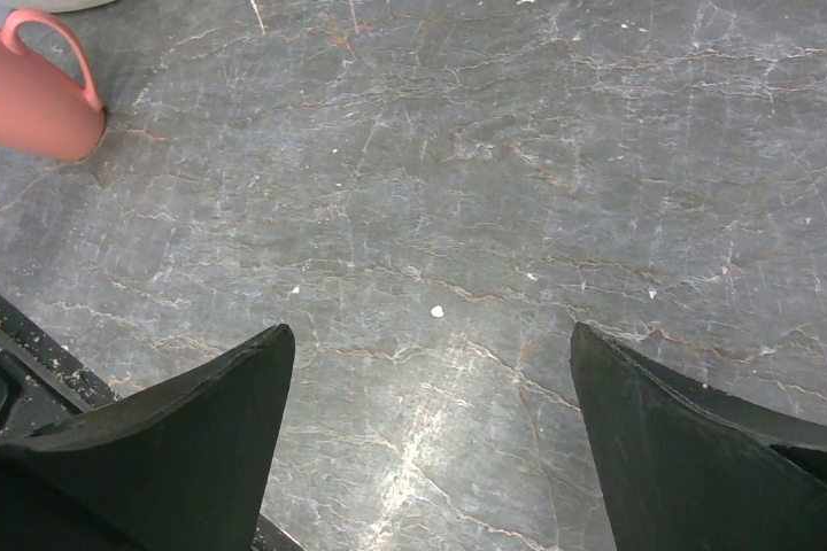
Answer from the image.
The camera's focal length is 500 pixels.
Should the jaws be shifted right to match up with the pink mug? Answer yes or no.
No.
Suppose you drive the end effector forward by 50 centimeters. Would you still come up short of the pink mug? Answer yes or no.
No.
